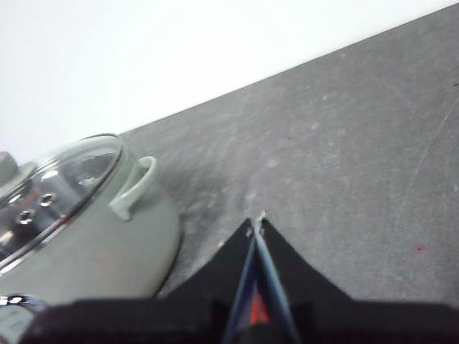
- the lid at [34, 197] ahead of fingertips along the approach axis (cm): 21.9
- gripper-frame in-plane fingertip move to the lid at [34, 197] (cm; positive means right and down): -22.2, 10.2
